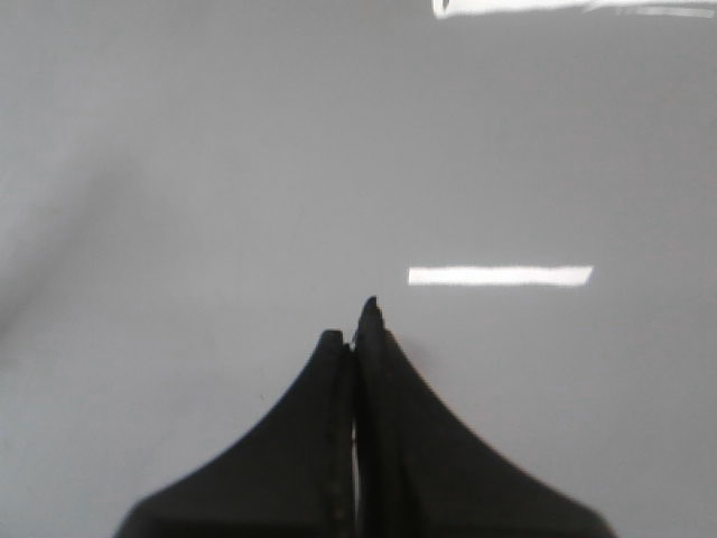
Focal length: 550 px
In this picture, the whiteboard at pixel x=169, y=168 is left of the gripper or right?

left

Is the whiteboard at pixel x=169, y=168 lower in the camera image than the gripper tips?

no

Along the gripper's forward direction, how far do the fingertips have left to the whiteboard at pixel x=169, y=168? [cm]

34.7

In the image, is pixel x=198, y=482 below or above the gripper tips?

below

